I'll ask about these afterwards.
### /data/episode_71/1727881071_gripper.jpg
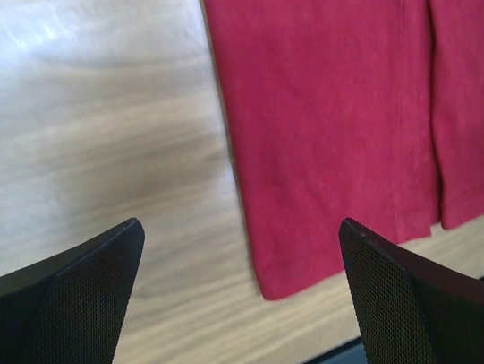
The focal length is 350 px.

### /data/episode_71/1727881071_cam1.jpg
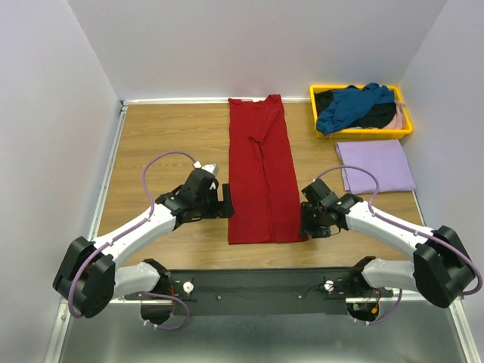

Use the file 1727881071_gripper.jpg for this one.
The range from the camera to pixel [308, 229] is 23.4 centimeters.
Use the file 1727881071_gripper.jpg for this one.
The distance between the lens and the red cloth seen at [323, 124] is 21.6 centimeters.
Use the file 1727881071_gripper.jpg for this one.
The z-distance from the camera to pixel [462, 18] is 22.8 centimeters.
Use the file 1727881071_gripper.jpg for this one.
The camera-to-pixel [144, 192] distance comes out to 19.4 centimeters.
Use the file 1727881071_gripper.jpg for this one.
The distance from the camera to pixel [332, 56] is 20.5 centimeters.
